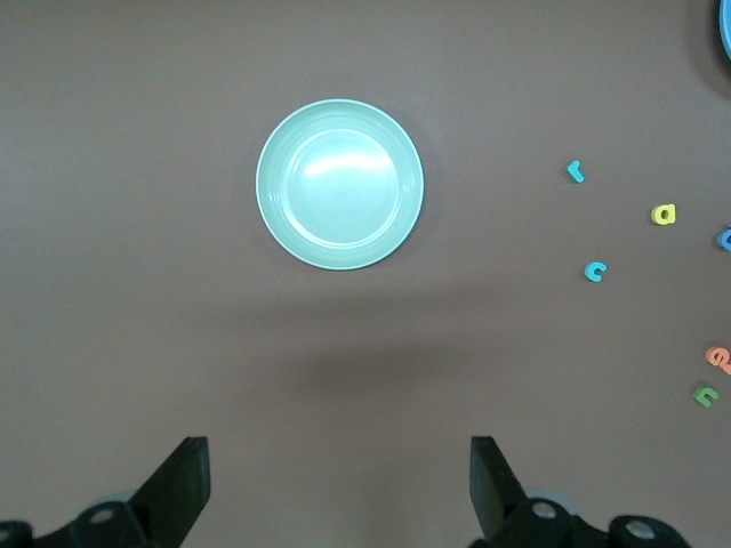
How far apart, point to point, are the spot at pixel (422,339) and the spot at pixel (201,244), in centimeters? 30.6 centimetres
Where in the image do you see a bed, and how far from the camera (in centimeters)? can't see any bed
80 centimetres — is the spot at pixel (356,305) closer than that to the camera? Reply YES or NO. YES
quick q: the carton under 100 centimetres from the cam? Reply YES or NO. not in the image
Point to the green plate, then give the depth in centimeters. (339,184), 53.9 centimetres
